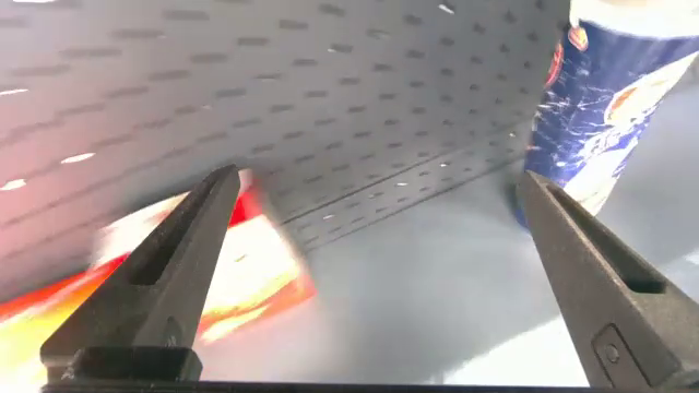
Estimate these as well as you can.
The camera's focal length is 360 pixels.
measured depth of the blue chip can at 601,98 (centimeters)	20.5
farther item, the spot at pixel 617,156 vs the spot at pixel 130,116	spot at pixel 617,156
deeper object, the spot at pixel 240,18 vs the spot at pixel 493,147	spot at pixel 493,147
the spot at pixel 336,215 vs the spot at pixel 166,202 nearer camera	spot at pixel 166,202
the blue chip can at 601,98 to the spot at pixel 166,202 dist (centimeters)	28.6
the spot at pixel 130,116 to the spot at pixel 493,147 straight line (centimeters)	30.3
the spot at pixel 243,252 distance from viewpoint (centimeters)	25.2
